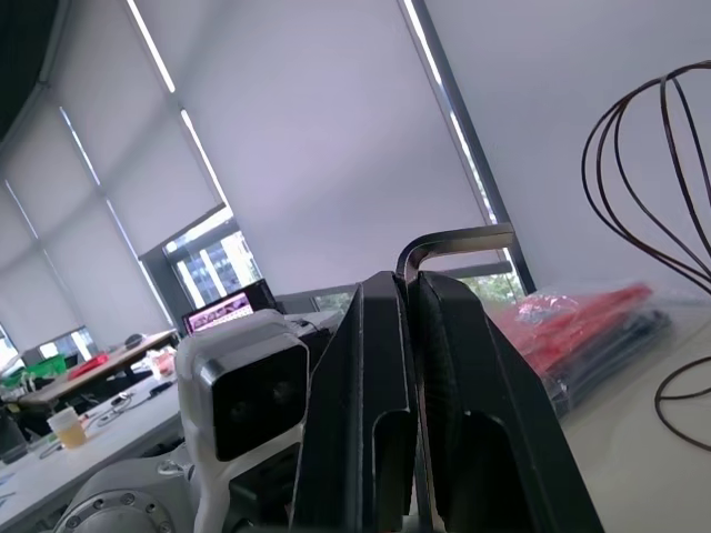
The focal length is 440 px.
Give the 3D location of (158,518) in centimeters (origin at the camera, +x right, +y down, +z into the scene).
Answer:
(-9.3, 12.3, 21.2)

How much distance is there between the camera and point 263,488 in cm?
16.5

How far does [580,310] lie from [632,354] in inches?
2.80

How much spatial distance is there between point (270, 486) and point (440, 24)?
1.097 m

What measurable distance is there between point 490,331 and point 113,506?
0.715 ft

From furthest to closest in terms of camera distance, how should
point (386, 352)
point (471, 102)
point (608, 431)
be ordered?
point (471, 102) > point (608, 431) > point (386, 352)

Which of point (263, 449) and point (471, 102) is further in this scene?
point (471, 102)

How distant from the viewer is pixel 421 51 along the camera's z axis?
3.634ft

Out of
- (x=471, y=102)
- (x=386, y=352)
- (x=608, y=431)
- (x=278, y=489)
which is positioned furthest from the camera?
(x=471, y=102)

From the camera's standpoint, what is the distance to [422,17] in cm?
106.9

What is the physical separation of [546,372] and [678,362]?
0.457 feet

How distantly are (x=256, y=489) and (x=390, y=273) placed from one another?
11.7cm

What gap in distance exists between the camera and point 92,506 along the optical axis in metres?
0.207

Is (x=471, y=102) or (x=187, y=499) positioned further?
(x=471, y=102)

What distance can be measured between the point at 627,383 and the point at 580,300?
0.358 ft

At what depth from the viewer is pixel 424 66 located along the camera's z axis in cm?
112.2

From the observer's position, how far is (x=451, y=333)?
0.231 ft

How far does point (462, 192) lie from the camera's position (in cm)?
118.0

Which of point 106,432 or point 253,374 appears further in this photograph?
point 106,432

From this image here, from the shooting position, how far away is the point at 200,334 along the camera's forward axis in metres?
0.170

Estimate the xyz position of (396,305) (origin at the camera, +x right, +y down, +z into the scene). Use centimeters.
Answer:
(0.8, 0.7, 7.7)

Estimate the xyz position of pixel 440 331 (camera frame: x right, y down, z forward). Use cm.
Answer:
(1.5, 1.1, 7.2)

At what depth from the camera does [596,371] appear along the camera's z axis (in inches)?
18.56
